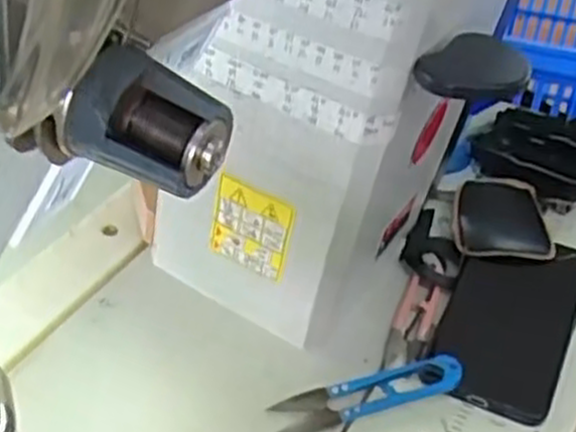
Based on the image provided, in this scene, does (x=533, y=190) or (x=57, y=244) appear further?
(x=533, y=190)

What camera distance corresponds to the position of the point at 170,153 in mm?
140

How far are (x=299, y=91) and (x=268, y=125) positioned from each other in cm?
2.9

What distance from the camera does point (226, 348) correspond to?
1.634 feet

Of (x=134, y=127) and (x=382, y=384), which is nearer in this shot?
(x=134, y=127)

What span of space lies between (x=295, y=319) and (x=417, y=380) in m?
0.082

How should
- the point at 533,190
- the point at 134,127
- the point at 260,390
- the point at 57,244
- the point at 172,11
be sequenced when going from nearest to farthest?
1. the point at 134,127
2. the point at 172,11
3. the point at 260,390
4. the point at 57,244
5. the point at 533,190

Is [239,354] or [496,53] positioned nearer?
[496,53]

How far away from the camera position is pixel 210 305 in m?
0.515

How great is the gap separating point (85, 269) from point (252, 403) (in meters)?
0.154

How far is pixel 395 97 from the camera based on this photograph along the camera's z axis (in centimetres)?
38.4

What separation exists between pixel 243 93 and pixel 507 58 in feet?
0.428

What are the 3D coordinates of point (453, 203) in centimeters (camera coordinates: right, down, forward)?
(12.4, -0.9, 61.9)

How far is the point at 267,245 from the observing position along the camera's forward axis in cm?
46.7

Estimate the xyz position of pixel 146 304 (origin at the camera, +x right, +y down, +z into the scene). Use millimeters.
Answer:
(-92, 57, 512)

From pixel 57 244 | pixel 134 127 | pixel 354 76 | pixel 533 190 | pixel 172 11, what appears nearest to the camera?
pixel 134 127

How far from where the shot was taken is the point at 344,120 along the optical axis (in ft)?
1.302

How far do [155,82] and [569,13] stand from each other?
114.8 cm

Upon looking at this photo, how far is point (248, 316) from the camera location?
511mm

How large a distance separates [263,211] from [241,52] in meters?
0.095

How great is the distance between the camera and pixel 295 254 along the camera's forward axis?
462 mm

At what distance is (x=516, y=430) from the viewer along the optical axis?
47.4 centimetres

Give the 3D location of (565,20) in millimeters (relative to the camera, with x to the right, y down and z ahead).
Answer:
(390, -276, 1184)
